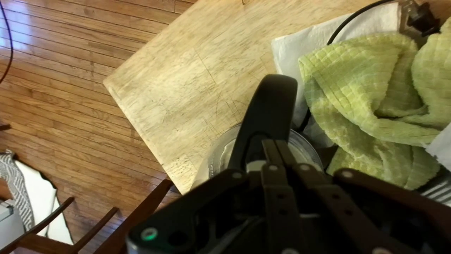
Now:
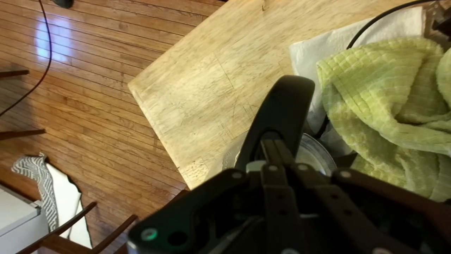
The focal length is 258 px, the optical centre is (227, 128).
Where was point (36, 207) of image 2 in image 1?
[7, 207]
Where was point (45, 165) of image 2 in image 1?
[14, 162]
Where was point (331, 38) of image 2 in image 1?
[312, 33]
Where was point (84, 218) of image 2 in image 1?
[61, 214]
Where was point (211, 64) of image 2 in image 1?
[192, 59]
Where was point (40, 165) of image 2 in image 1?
[8, 162]
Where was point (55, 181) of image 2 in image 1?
[26, 179]
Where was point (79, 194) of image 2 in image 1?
[55, 190]
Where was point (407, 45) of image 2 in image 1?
[384, 41]
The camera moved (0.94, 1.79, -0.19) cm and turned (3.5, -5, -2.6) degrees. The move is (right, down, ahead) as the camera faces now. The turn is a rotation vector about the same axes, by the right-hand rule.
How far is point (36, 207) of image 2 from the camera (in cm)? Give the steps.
Match in image 1: (7, 207)
Lens distortion: small
Corrected for the turn = (7, 207) rotated by (-3.5, 5, 2.6) degrees = (36, 209)
Parallax in y = 209 − 207 = 2 px, too small to triangulate
Depth ≈ 217.9 cm
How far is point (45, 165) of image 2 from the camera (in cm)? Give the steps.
Match in image 1: (14, 162)
Lens distortion: small
Corrected for the turn = (14, 162) rotated by (-3.5, 5, 2.6) degrees = (46, 167)
Parallax in y = 167 − 165 = 2 px, too small to triangulate
Depth ≈ 207.6 cm
